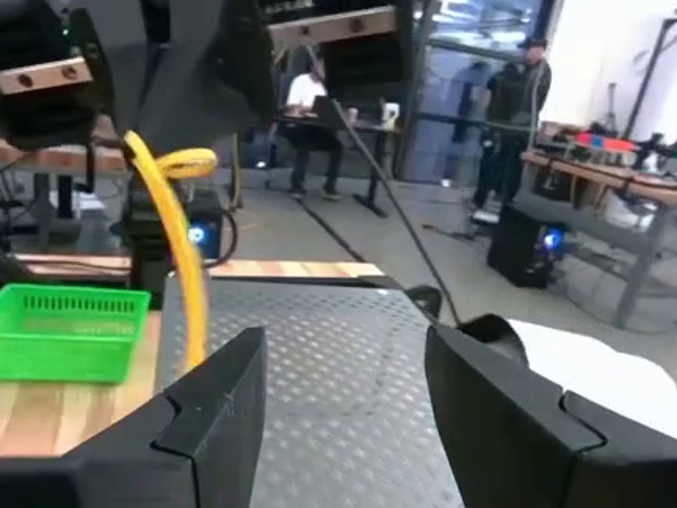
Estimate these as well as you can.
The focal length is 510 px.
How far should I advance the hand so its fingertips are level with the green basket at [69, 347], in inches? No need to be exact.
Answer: Around 13 in
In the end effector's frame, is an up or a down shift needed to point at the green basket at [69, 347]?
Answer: Down
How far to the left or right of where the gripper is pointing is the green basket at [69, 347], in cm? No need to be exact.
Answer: 24 cm left
